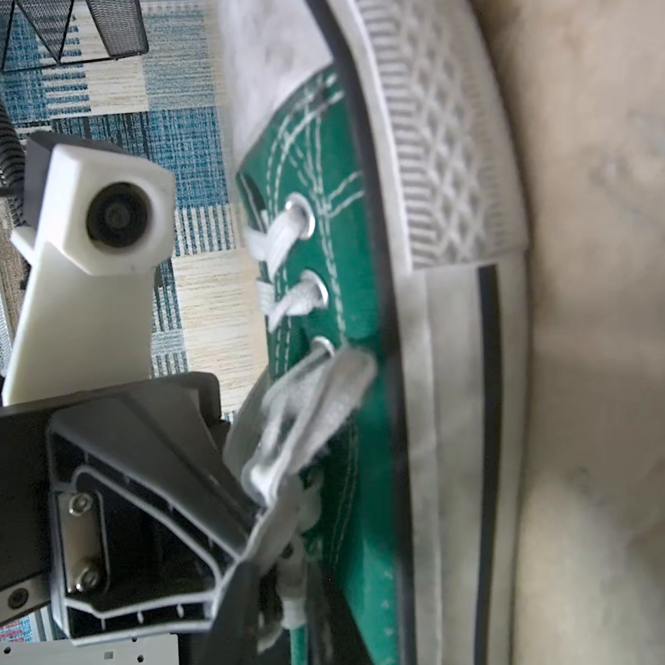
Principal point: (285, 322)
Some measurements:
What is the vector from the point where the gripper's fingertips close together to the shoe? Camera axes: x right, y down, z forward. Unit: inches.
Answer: (0.7, -2.9, -0.5)
